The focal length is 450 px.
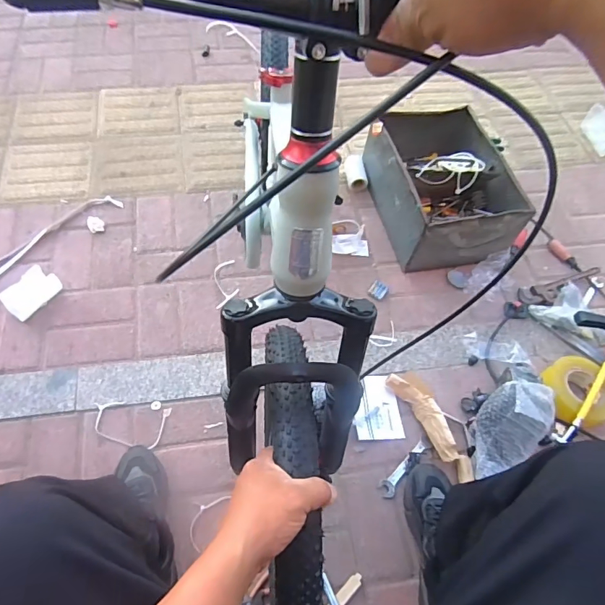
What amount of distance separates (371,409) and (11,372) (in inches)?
29.94

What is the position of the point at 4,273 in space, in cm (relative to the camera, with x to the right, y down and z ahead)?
(-70.1, -6.3, 102.0)

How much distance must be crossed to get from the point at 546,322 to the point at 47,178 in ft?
4.395

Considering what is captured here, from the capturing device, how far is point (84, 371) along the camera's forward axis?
919 millimetres

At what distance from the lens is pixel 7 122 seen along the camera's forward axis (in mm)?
1321

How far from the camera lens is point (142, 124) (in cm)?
134.9

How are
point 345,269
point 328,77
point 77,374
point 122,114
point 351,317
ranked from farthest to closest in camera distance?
point 122,114
point 345,269
point 77,374
point 351,317
point 328,77

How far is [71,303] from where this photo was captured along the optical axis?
3.284ft

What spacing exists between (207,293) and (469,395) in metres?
0.629

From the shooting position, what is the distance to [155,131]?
1.334 meters

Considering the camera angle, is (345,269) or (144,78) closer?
(345,269)

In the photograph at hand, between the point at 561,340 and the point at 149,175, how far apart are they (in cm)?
111.8

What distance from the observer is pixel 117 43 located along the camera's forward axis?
157.2 centimetres

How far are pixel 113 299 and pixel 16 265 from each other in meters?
0.253

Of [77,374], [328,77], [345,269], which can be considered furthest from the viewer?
[345,269]

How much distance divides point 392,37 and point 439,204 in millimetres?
1060

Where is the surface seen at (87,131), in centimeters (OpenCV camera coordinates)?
(-63.4, -49.1, 132.8)

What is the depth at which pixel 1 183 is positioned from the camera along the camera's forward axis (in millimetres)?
1197

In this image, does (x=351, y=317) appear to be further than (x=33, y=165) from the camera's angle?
No

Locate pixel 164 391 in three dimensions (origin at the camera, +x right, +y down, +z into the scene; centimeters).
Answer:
(-29.4, 19.3, 91.9)

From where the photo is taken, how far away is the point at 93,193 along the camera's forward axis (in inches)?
47.04

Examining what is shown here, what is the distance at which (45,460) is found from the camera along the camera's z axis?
799 mm

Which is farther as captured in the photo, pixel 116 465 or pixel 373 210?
pixel 373 210
